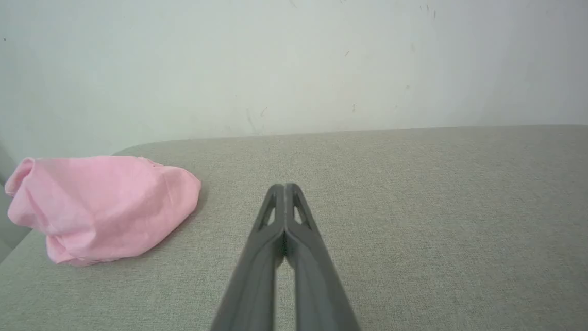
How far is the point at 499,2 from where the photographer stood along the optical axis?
495 millimetres

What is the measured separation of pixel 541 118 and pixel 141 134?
1.067 metres

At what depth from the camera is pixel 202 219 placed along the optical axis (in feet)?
1.018

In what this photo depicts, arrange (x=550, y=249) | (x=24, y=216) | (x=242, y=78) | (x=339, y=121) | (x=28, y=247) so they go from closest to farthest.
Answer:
1. (x=24, y=216)
2. (x=550, y=249)
3. (x=28, y=247)
4. (x=242, y=78)
5. (x=339, y=121)

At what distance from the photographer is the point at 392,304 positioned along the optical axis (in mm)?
224

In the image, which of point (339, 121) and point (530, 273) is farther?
point (339, 121)

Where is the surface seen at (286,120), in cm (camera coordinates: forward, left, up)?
(65.0, 2.0, 11.5)

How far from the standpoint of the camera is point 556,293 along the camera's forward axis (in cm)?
22.3

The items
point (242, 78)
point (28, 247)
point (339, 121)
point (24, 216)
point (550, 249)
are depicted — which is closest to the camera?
point (24, 216)

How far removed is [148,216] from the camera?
27.0 cm

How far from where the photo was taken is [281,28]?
524mm

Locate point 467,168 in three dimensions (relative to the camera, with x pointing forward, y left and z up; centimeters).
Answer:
(36.8, -25.2, -0.4)

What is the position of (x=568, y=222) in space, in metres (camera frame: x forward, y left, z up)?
(0.278, -0.311, -0.066)

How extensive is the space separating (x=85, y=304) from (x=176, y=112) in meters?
0.482

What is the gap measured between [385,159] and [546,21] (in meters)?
0.524

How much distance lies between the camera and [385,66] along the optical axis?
572 mm

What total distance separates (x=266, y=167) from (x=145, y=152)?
0.265 metres

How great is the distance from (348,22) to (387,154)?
30.5cm

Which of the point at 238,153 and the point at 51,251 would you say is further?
the point at 238,153

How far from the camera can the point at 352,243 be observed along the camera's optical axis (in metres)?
0.270

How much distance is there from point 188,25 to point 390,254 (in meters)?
0.562

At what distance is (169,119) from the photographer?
642 mm

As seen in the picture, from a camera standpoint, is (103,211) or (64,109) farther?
(64,109)
